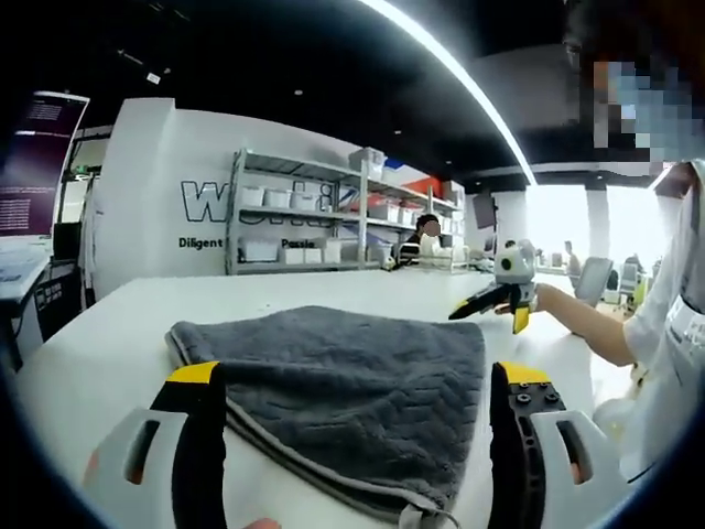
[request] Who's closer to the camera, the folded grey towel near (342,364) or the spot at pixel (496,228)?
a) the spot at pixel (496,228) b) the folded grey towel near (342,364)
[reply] b)
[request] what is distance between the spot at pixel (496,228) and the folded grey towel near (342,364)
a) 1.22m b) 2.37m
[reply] b)
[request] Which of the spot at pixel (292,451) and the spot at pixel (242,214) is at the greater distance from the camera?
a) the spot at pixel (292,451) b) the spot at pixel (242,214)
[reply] b)
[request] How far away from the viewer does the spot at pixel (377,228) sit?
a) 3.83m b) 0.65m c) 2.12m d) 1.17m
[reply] a)
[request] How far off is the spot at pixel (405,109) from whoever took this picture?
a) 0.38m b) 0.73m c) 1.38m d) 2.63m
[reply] d)
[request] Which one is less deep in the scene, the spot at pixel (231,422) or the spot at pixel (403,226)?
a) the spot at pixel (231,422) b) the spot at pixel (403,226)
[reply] a)
